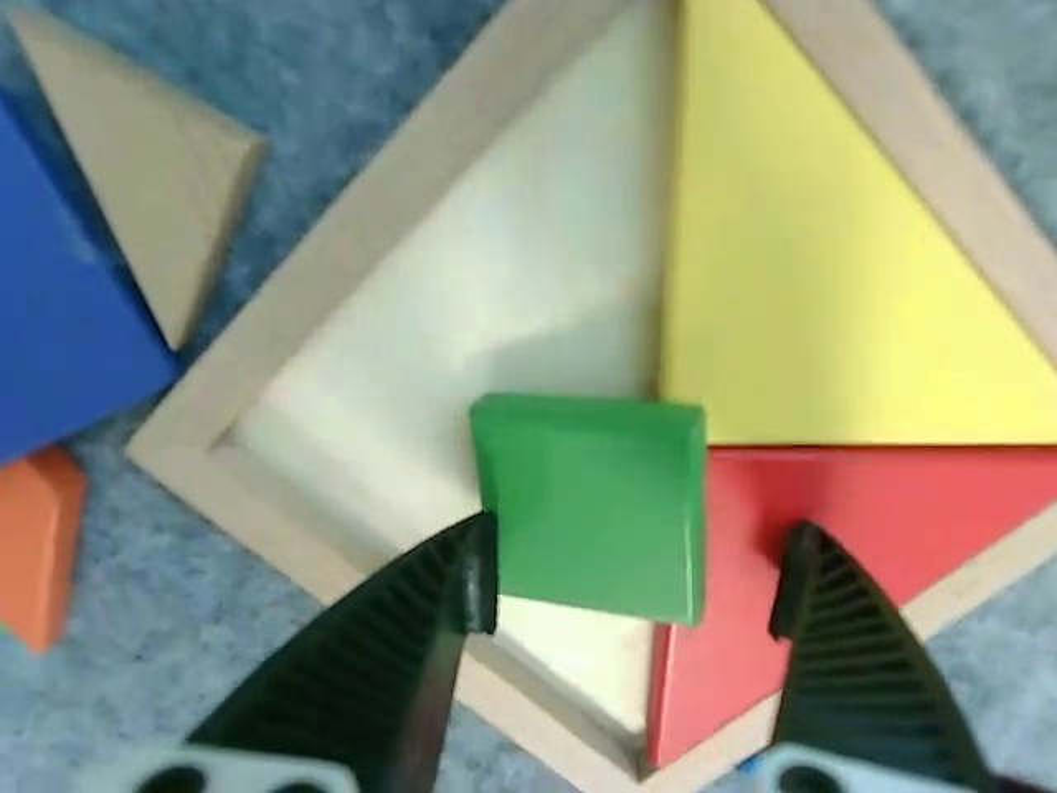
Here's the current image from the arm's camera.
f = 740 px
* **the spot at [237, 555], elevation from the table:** 0.0 cm
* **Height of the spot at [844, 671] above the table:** 4.5 cm
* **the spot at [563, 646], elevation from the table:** 0.0 cm
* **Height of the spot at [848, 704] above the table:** 5.0 cm
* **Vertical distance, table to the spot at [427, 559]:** 2.6 cm
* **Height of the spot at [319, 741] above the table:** 5.6 cm
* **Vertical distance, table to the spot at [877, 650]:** 4.2 cm
